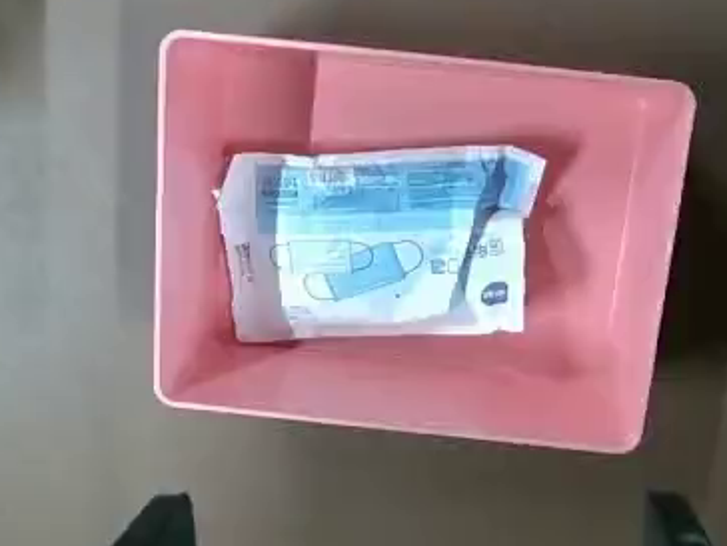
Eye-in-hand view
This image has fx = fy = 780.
Input: Quick check: the wrapped new mask near column 380, row 247 wider than 70 mm? Return a boolean.
Output: true
Input: How far back from the lens is the wrapped new mask near column 380, row 247 in millimetres? Number only.
Output: 557
Input: Determine the length of the wrapped new mask near column 380, row 247. Give it in millimetres. Number only.
Output: 220
